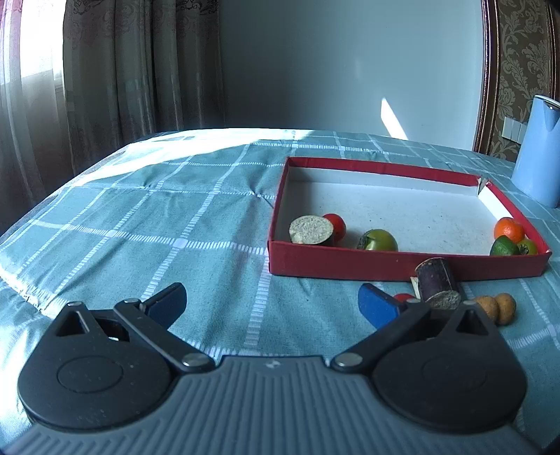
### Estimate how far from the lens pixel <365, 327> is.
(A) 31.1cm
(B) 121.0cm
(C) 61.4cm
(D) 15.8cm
(D) 15.8cm

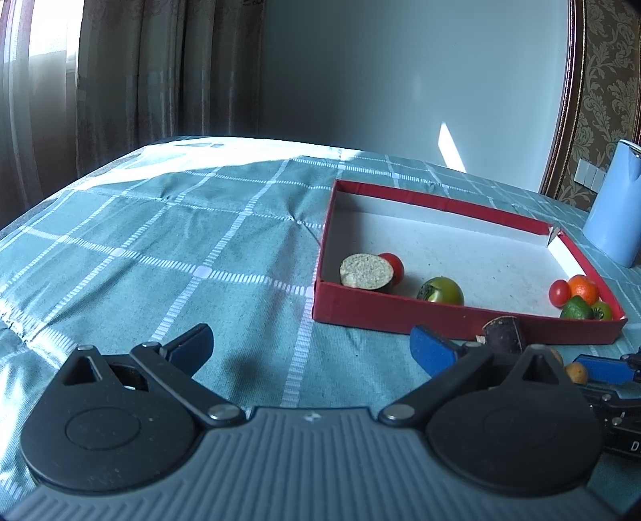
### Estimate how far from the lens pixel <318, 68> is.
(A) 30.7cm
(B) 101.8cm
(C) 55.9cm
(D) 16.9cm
(B) 101.8cm

